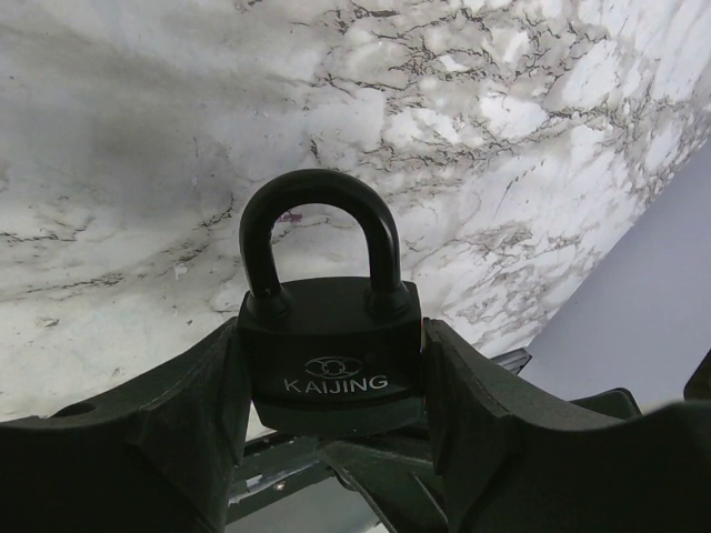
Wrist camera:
Comparing how far the point at (x=134, y=493) and the point at (x=137, y=72) are from the camera, the nearer is the point at (x=134, y=493).
Measured from the camera, the point at (x=228, y=74) is 14.7cm away.
The Euclidean distance from the point at (x=454, y=503) to the point at (x=134, y=493) measures 6.4cm.
Between the point at (x=372, y=305) and the point at (x=454, y=503), the one more in the foreground is the point at (x=454, y=503).
Relative to the camera, the point at (x=111, y=515) sits at a depth of 6.3cm.
